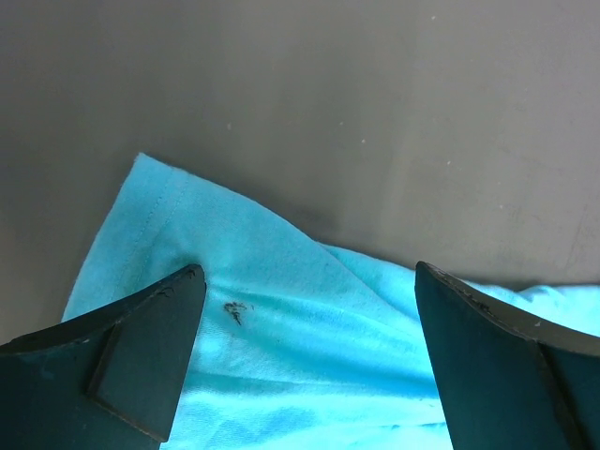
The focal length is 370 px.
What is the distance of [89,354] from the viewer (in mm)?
74

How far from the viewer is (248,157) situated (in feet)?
0.496

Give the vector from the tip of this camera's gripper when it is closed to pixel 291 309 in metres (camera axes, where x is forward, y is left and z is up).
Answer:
(0.013, 0.007, -0.018)

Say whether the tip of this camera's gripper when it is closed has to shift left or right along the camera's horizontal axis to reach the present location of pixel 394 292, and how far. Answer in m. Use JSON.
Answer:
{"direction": "right", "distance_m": 0.044}

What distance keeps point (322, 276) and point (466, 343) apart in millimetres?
73

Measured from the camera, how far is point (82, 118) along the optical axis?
12.4 centimetres

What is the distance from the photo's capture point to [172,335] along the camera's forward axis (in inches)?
4.60

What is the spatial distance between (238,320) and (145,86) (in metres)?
0.097

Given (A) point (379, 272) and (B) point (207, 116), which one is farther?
(A) point (379, 272)

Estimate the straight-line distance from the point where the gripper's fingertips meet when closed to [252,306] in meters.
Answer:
0.029

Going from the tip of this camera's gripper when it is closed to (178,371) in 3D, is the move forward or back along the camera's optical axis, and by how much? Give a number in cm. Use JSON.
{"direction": "back", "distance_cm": 2.7}

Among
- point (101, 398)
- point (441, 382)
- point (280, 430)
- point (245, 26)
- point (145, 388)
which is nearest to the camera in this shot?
point (101, 398)

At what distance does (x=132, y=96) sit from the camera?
12.9 cm

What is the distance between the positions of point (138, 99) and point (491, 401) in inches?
5.61

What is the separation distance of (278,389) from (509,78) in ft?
0.680

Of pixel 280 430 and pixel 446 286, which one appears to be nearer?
pixel 446 286

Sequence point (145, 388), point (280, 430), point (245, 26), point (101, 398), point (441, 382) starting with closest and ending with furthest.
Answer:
1. point (101, 398)
2. point (145, 388)
3. point (441, 382)
4. point (245, 26)
5. point (280, 430)

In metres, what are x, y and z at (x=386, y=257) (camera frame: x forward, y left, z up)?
(0.192, -0.043, -0.017)

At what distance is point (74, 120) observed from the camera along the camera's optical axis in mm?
123

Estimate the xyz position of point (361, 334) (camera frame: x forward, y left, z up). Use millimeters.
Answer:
(177, -27, -53)

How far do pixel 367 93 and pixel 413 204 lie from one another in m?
0.063

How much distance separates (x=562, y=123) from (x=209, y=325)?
0.806 feet

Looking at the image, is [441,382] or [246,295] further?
[246,295]

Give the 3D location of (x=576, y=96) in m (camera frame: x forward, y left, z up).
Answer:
(0.234, -0.176, 0.084)

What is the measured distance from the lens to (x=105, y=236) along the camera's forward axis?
132 mm

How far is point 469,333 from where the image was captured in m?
0.098

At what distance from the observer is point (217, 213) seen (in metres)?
0.143
